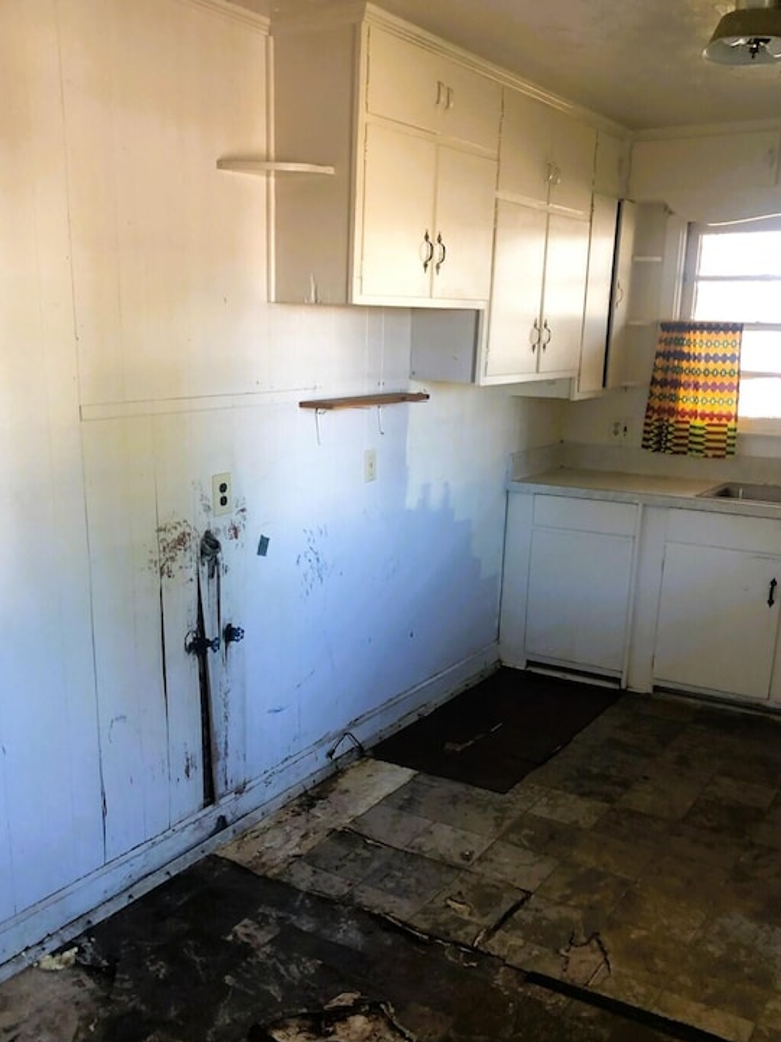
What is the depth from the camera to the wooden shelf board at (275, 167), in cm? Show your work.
Opposite edges: (215, 163), (334, 171)
Real size across the line of sight: about 34.1 cm
Apparent size = sqrt((334 - 215)^2 + (171 - 163)^2) = 119 px
Focal length: about 1010 px
Distance = focal length * real size / apparent size = 1010 * 34.1 / 119 = 289.4 cm
